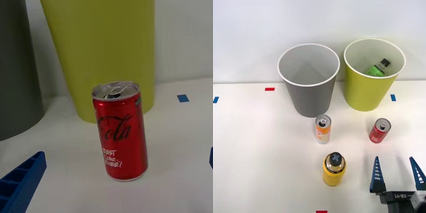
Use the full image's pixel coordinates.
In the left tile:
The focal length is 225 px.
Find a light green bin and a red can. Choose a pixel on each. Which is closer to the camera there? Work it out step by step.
Light green bin: at (101, 43), depth ~ 33.1 cm
Red can: at (120, 130), depth ~ 22.6 cm
Comparison: 22.6 < 33.1
Closer: red can
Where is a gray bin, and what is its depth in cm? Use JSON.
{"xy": [11, 68], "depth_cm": 35.9}
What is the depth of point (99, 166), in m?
0.288
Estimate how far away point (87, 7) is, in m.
0.305
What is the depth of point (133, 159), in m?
0.242
